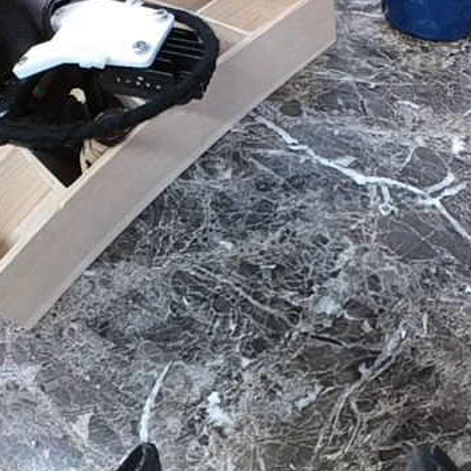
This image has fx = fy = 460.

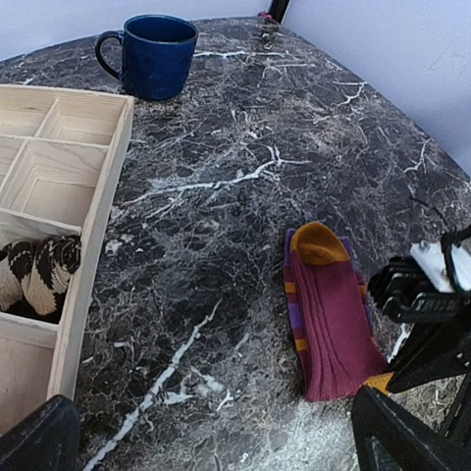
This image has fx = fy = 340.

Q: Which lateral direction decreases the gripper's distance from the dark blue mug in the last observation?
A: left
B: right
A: A
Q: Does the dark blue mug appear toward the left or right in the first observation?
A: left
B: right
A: B
